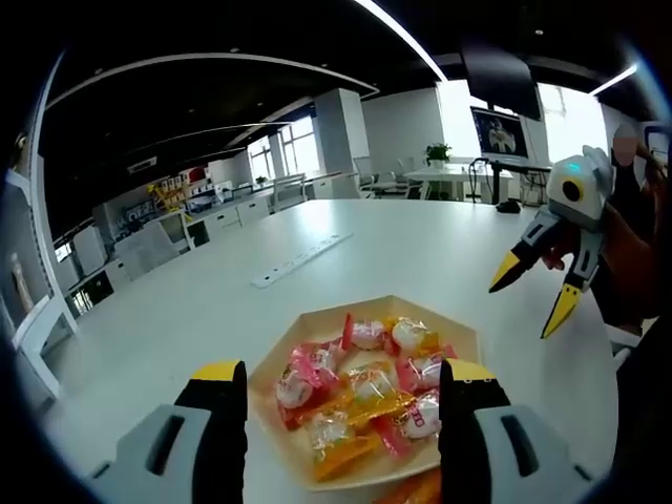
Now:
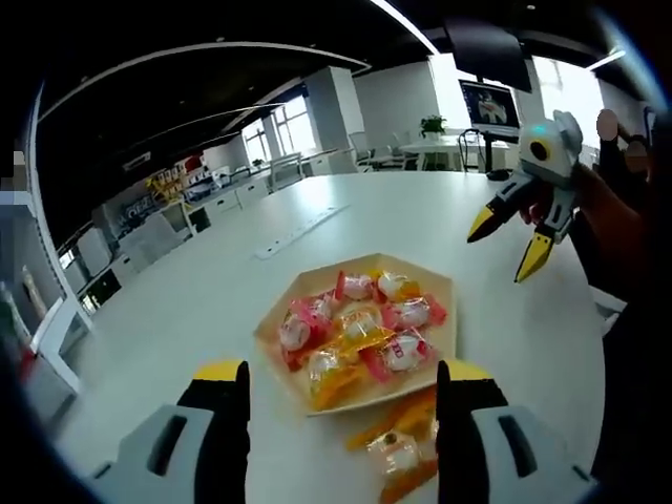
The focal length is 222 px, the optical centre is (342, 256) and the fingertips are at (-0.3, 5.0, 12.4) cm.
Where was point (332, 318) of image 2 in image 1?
[337, 372]
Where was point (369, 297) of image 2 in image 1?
[380, 347]
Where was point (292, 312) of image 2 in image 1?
[292, 368]
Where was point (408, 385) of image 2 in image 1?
[427, 459]
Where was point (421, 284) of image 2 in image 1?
[440, 334]
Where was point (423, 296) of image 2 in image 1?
[443, 349]
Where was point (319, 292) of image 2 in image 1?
[324, 339]
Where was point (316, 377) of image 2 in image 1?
[320, 446]
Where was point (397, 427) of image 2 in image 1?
[412, 500]
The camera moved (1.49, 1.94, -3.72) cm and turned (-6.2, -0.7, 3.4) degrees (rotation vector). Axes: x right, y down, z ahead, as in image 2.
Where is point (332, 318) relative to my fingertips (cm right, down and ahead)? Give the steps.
In image 1: (337, 372)
Lens distortion: too large to triangulate
Depth by eye: about 22.7 cm
Right of the camera: about -1.1 cm
Down from the camera: about 6.6 cm
From the fingertips = (right, down, depth) - fingertips = (-1.1, 6.6, 22.7) - (-0.3, 5.0, 12.4) = (-0.8, 1.6, 10.3) cm
Is that point where the fingertips would close? no
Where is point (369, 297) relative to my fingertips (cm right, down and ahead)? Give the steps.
In image 1: (380, 347)
Lens distortion: too large to triangulate
Depth by eye: about 25.6 cm
Right of the camera: about 3.1 cm
Down from the camera: about 4.9 cm
From the fingertips = (right, down, depth) - fingertips = (3.1, 4.9, 25.6) - (-0.3, 5.0, 12.4) = (3.4, -0.1, 13.2) cm
Is that point where the fingertips would close? no
